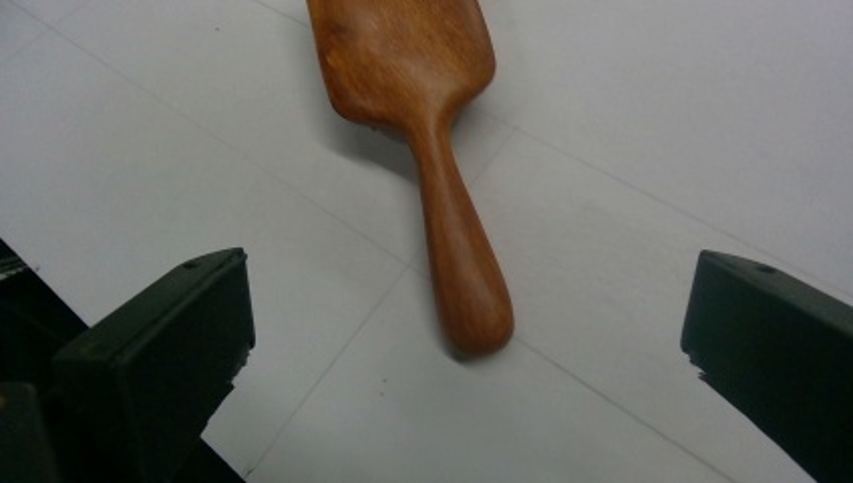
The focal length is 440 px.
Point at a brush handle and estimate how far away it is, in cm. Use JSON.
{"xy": [469, 286], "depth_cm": 17.2}
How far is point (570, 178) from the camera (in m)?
0.21
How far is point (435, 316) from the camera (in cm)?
19.1
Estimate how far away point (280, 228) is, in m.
0.21
